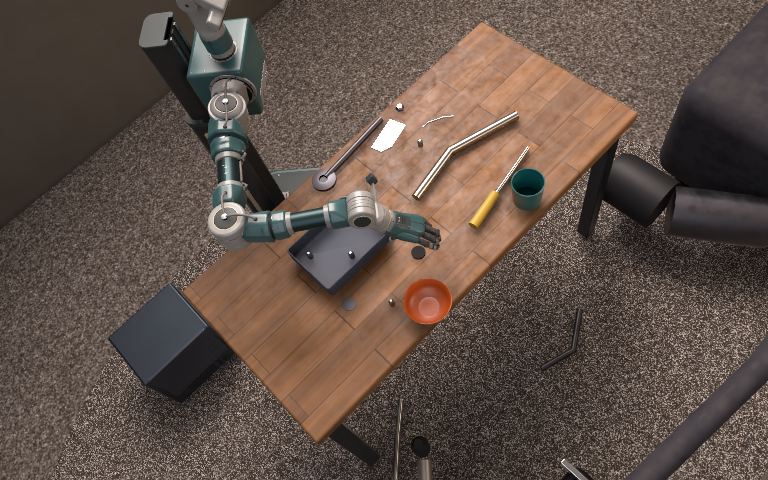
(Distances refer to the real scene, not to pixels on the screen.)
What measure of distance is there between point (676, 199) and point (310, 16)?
6.769ft

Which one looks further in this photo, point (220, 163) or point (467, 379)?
point (467, 379)

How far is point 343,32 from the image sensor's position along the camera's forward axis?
3.231m

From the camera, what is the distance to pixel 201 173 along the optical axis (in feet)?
9.772

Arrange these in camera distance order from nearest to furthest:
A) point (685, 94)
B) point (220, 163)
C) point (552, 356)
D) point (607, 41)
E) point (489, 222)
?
point (220, 163), point (489, 222), point (685, 94), point (552, 356), point (607, 41)

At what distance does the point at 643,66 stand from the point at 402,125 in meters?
1.457

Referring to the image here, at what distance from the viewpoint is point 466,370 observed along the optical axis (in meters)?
2.362

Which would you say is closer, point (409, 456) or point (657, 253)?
point (409, 456)

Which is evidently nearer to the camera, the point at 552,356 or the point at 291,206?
the point at 291,206

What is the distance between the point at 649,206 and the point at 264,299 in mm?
1363

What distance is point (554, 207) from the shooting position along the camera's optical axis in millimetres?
2599

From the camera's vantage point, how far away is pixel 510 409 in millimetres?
2273

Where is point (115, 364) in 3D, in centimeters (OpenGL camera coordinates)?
(-110.1, -51.1, -261.1)

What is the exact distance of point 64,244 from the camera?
2.926 meters

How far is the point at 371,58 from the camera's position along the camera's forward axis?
10.242ft

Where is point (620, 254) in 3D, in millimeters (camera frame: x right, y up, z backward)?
(915, -56, -2463)

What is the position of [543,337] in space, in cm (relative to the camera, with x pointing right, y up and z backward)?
(59.4, -36.3, -236.9)

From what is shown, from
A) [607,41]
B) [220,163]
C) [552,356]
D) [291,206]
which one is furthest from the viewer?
[607,41]

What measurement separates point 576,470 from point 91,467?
179.6 centimetres

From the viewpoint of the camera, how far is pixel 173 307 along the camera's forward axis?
7.682 feet

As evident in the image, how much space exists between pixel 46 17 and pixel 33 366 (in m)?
1.440

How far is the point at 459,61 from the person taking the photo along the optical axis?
80.93 inches

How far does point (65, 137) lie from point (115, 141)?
0.240m
